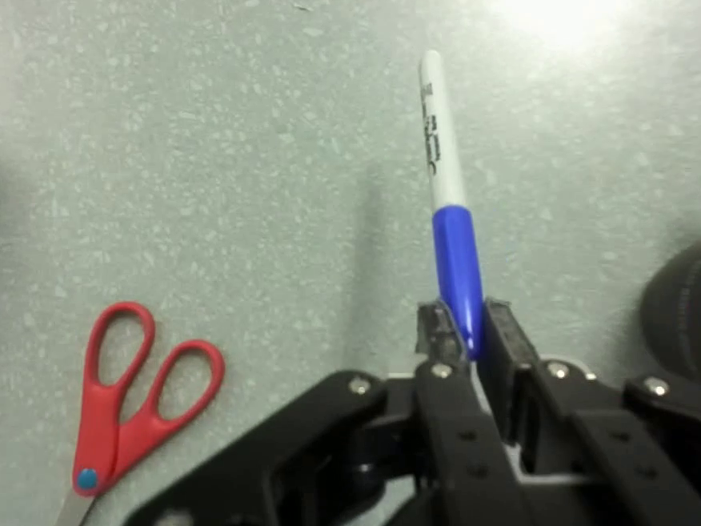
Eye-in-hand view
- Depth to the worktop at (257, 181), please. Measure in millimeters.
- 306 millimeters
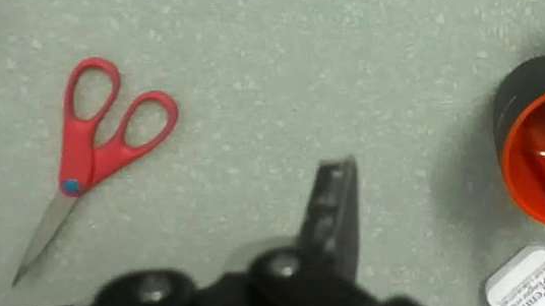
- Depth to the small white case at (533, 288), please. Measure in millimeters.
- 516 millimeters
